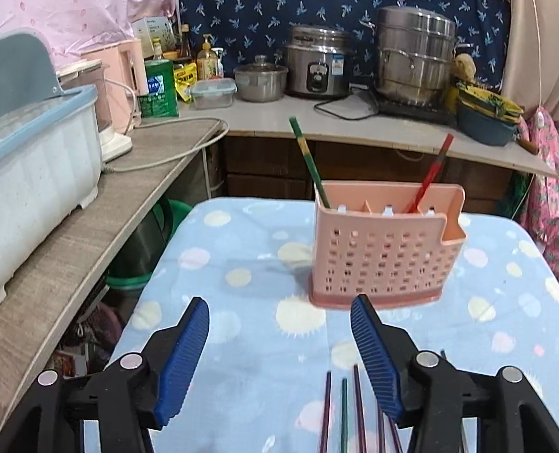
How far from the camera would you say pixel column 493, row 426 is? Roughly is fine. 5 centimeters
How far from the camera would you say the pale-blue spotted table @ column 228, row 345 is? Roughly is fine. 33 centimeters
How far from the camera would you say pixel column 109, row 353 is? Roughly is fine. 63 centimeters
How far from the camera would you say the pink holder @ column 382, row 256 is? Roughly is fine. 32 centimeters
